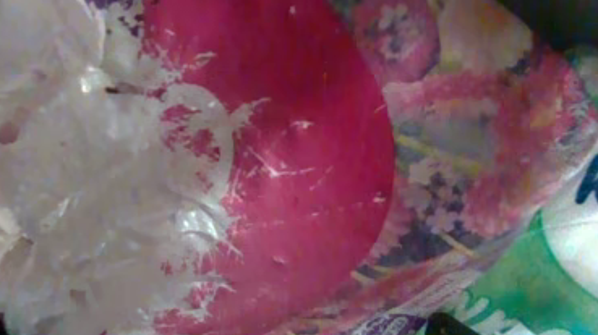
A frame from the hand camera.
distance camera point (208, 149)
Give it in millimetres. 73
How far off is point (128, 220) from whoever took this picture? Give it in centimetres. 7.4
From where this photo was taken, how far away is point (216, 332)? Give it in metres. 0.083
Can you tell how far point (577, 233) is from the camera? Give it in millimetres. 100
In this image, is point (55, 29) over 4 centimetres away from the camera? Yes
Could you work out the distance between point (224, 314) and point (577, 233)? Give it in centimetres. 6.4
